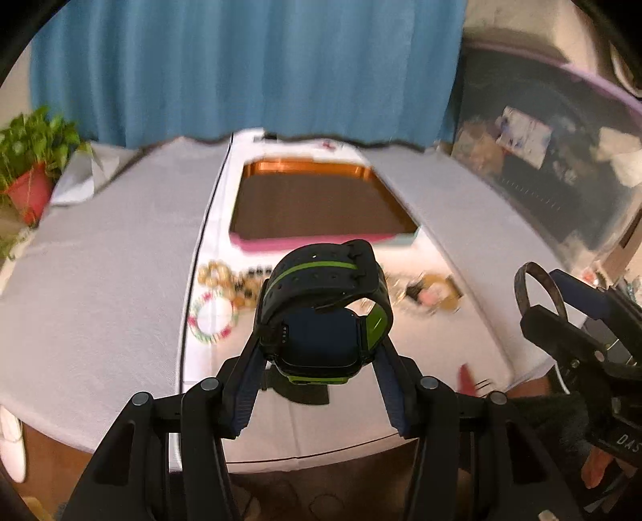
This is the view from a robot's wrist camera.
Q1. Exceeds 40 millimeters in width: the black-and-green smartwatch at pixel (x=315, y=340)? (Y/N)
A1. Y

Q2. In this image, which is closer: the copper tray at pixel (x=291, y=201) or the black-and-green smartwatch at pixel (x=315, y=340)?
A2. The black-and-green smartwatch is closer to the camera.

